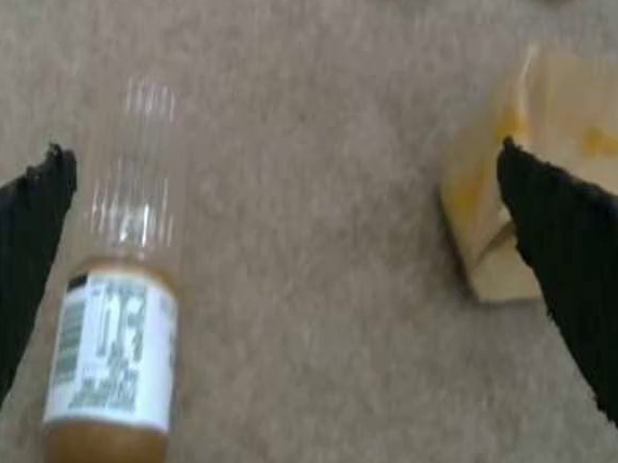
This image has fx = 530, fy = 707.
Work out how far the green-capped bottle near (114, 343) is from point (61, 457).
Straight line: 3.7 cm.

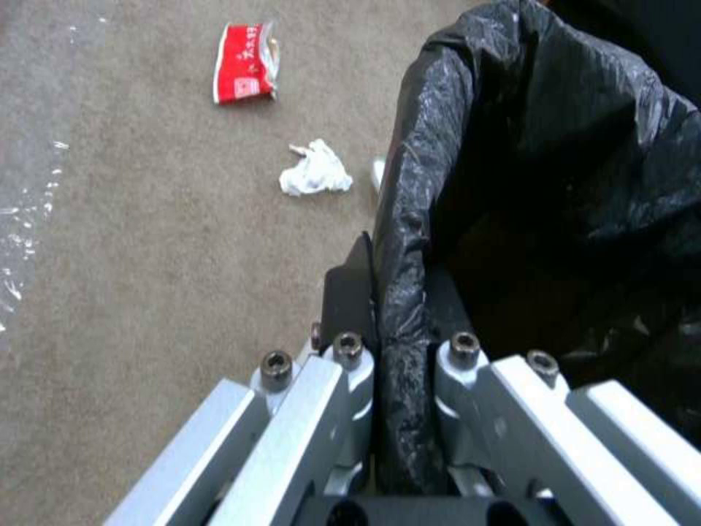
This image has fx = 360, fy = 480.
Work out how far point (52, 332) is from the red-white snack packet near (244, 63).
Straight line: 39.4 cm.

